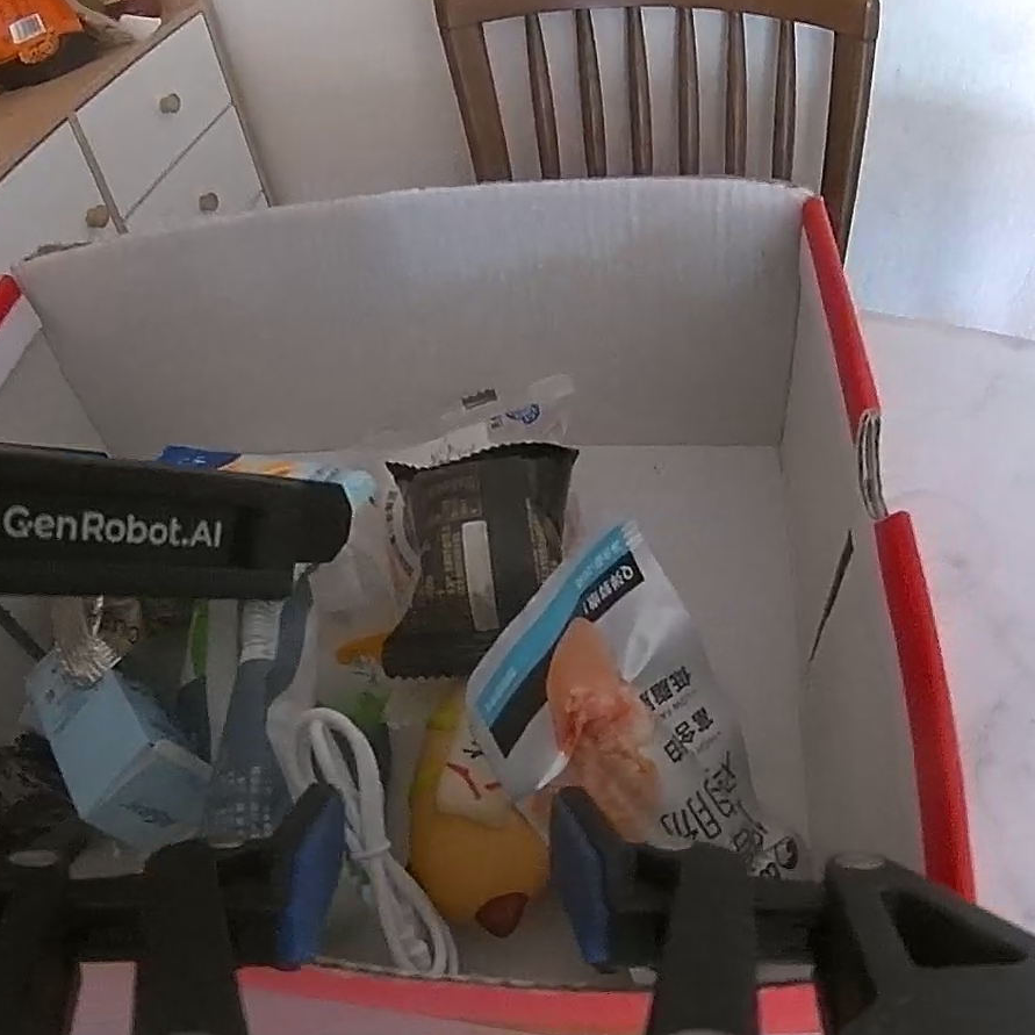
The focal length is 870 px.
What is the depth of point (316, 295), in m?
0.272
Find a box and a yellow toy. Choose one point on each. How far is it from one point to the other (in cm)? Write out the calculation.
Box: at (697, 311), depth ≈ 25.4 cm
Yellow toy: at (478, 856), depth ≈ 19.4 cm
Gap across the image ≈ 16.6 cm
Depth gap = 25.4 - 19.4 = 6.0 cm
Straight-line distance = √(gap across the image² + depth gap²) = √(16.6² + 6.0²) = 17.7 cm
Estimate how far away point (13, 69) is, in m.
0.710
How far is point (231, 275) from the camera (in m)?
0.268
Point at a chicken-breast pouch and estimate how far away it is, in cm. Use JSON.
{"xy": [599, 694], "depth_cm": 19.4}
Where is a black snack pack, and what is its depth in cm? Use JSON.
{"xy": [483, 520], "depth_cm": 21.8}
